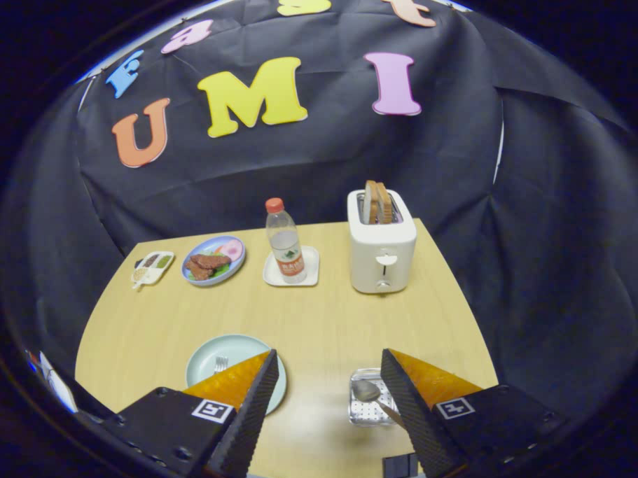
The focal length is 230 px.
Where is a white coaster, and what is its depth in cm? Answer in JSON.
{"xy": [272, 277], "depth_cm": 53.9}
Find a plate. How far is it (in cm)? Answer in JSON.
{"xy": [238, 347], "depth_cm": 38.1}
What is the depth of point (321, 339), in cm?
40.3
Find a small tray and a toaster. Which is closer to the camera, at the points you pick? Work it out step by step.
Small tray: at (366, 413), depth ≈ 25.5 cm
Toaster: at (382, 252), depth ≈ 38.3 cm
Depths: 25.5 < 38.3
Closer: small tray
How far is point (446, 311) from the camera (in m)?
0.425
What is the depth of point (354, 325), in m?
0.423
